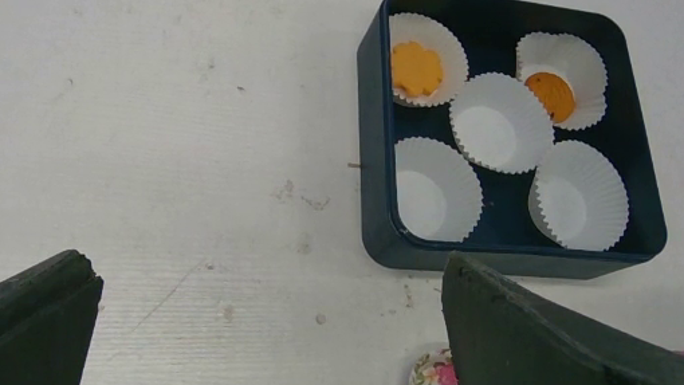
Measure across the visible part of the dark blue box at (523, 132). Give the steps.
Physical size ≈ 19.5 cm
Edge pixels: (360, 132), (645, 132)
Size in pixels = 645 - 360 = 285 px
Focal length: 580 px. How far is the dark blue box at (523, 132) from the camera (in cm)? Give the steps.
Distance from the camera = focal length * physical size / size in pixels = 580 * 19.5 / 285 = 39.7 cm
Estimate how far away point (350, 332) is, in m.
0.36
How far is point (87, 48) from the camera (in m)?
0.40
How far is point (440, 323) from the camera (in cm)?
37.7
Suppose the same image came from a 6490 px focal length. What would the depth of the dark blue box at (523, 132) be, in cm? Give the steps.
Distance from the camera = focal length * physical size / size in pixels = 6490 * 19.5 / 285 = 444.1 cm
